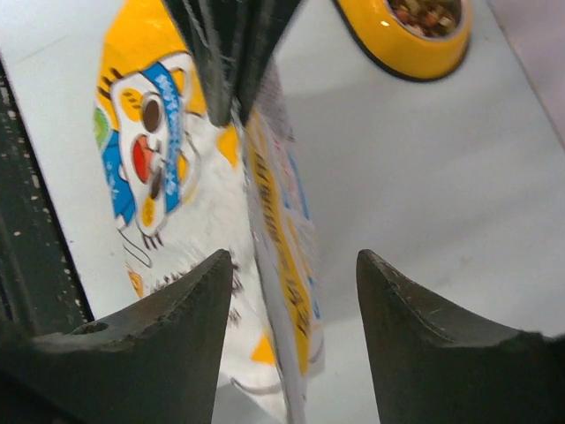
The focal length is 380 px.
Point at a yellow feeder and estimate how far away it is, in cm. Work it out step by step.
Pixel: (417, 57)
Edges: (356, 40), (469, 40)
Span in the image = 469 - 356 = 113 px
Actual span: about 16.8 cm
Depth = focal length * actual span / span in the image = 380 * 16.8 / 113 = 56.5 cm
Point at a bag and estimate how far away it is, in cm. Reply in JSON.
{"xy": [204, 185], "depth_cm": 20.2}
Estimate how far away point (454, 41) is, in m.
0.54
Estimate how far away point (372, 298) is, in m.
0.12
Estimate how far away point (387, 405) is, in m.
0.10
